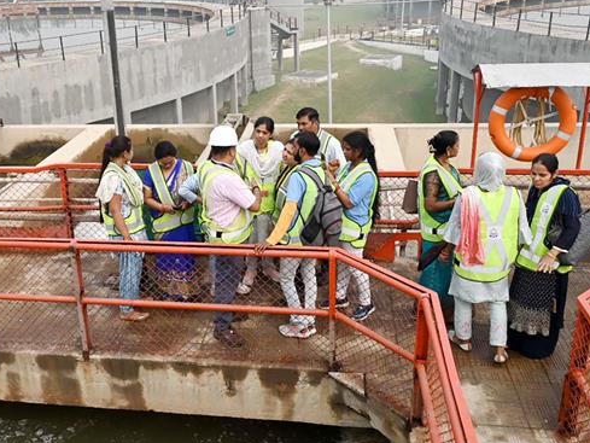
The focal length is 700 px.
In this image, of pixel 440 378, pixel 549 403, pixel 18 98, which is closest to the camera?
pixel 440 378

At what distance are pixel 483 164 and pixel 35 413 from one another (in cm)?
431

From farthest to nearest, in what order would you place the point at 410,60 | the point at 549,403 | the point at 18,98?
1. the point at 410,60
2. the point at 18,98
3. the point at 549,403

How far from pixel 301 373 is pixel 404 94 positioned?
1223 inches

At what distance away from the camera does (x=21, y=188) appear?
347 inches

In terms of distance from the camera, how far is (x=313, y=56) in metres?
47.6

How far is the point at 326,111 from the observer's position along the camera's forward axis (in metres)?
30.2

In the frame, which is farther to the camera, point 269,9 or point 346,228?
point 269,9

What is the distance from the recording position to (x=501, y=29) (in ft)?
72.3

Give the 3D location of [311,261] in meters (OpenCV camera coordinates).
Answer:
(0.13, 0.31, 5.45)

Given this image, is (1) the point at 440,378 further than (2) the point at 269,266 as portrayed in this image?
No

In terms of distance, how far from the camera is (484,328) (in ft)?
18.6

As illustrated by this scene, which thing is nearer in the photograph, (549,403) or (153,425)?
(549,403)

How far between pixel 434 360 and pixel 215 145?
2249mm

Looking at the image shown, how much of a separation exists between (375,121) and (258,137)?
24.0 m

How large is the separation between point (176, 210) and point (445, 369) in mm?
2917

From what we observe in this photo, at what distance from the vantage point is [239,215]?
5.40 meters

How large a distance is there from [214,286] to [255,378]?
768mm

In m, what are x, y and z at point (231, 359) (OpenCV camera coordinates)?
(-0.49, 1.05, 5.31)

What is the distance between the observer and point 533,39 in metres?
20.6

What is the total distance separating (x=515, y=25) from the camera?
23.4 metres

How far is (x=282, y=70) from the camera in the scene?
1664 inches

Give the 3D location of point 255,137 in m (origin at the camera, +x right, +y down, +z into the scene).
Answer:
(-0.34, -0.71, 5.86)
